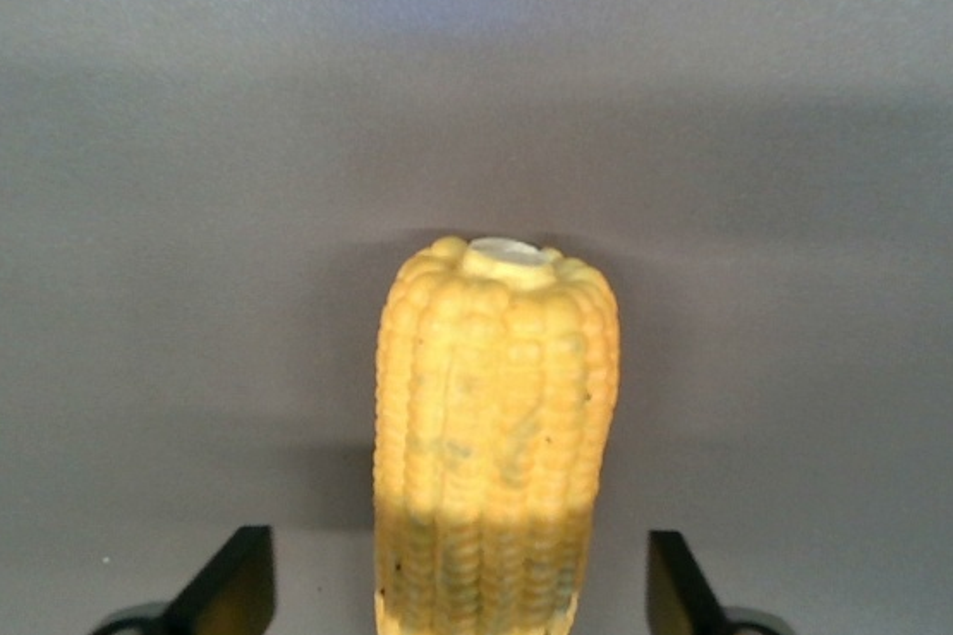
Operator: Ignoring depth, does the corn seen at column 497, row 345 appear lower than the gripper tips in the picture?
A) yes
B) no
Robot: B
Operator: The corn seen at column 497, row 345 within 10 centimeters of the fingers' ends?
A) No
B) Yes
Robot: B
